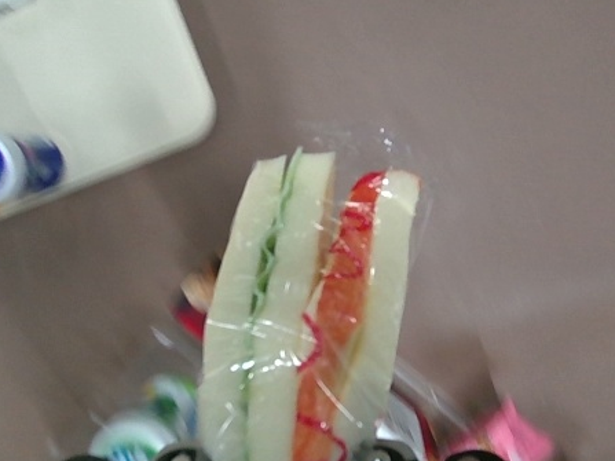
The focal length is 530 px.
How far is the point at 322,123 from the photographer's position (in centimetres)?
47.0

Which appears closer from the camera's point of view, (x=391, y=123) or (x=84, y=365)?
(x=391, y=123)

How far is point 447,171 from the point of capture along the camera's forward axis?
468 millimetres

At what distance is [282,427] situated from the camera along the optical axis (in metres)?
0.107

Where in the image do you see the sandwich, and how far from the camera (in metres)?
[311, 354], 0.113 metres

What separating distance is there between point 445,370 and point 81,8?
46.0cm

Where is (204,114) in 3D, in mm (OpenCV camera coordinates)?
(-91, -102, 472)

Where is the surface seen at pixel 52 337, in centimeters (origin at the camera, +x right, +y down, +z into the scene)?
(-24.1, 10.2, 51.1)

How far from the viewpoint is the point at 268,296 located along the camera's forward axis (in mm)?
120

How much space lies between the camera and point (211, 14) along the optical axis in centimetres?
46.3

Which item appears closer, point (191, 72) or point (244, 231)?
point (244, 231)

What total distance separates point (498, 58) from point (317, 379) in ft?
1.378

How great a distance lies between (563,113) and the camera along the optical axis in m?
0.455

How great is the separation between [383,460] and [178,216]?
0.408m

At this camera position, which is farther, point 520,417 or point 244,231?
point 520,417

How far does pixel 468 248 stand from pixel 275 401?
39.8 cm

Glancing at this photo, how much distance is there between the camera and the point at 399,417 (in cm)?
44.7

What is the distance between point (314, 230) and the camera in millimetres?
128
